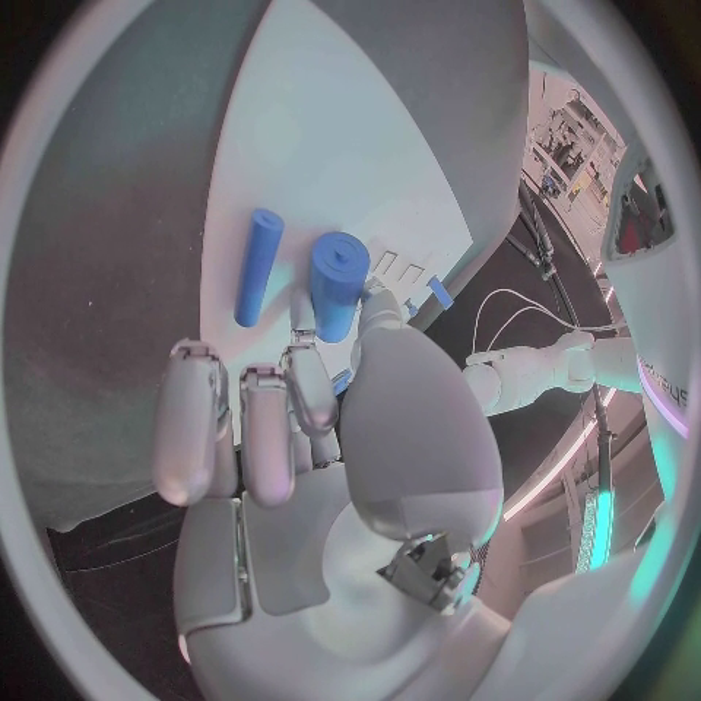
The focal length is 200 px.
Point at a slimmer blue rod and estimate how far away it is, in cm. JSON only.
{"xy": [257, 263], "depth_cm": 7.6}
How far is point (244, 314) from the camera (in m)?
0.093
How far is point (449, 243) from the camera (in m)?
0.227
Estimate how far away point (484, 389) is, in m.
0.326
